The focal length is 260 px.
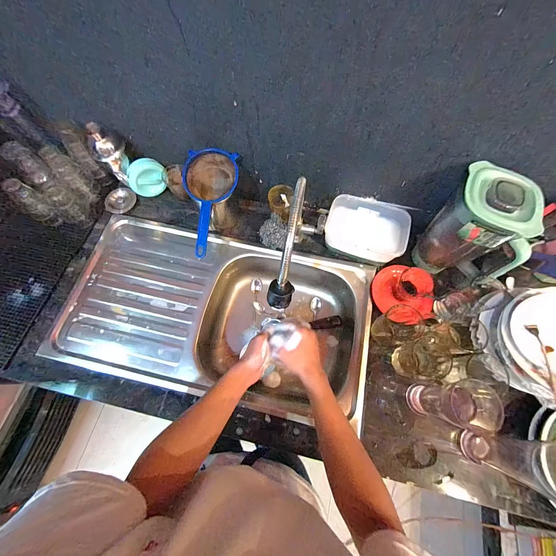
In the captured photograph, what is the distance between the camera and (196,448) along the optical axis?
1.354 ft

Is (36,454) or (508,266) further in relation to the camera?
(36,454)

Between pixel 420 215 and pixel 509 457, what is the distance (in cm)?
53.6

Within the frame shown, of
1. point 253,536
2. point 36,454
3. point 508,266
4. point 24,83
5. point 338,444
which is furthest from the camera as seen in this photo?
point 36,454

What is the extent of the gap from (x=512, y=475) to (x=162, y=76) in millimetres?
1047

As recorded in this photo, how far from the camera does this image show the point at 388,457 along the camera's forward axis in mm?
535

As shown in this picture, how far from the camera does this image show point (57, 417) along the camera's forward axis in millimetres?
1182

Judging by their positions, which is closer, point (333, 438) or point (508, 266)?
point (333, 438)

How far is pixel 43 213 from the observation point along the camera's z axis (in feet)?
2.238

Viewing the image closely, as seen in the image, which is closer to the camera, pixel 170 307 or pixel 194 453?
pixel 194 453

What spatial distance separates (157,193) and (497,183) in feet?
2.624

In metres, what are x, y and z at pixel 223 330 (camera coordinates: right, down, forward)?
(-0.152, 0.149, 0.726)

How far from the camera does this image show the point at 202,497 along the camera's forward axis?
334 mm

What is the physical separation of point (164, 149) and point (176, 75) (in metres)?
0.202

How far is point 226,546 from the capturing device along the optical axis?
268mm

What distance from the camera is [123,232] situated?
2.392 feet

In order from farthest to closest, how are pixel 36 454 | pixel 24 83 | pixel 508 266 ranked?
pixel 36 454 > pixel 24 83 > pixel 508 266

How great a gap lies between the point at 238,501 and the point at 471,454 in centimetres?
49.4

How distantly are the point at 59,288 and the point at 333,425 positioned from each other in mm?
735

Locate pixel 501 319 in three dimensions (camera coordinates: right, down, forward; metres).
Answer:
(0.472, 0.087, 0.543)

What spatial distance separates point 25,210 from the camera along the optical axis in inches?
25.86

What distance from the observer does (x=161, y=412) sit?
0.560 metres

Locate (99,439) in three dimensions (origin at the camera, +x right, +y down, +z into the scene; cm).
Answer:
(-87.4, 79.0, 126.1)
